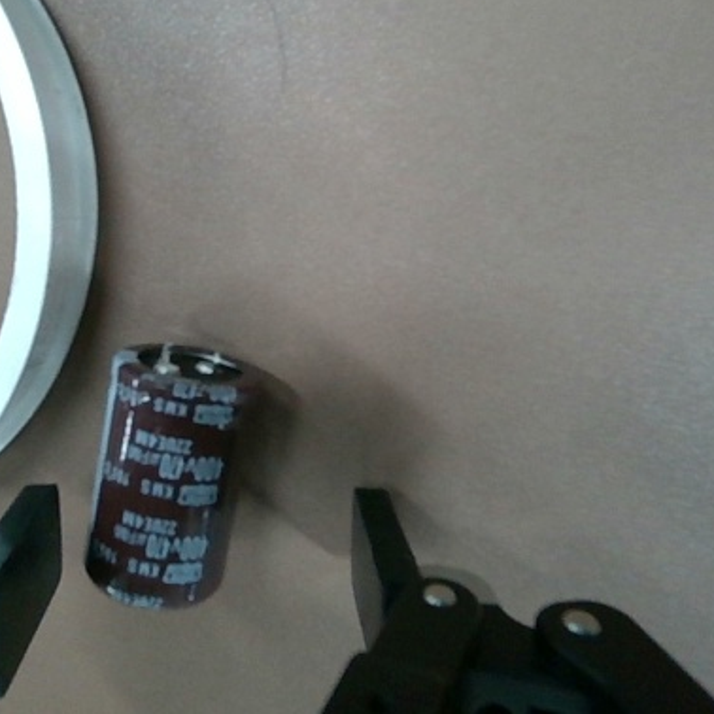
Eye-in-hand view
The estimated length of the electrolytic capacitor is 5.0 cm.
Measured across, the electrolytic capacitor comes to 2.6 cm.
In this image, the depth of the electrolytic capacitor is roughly 13.3 cm.
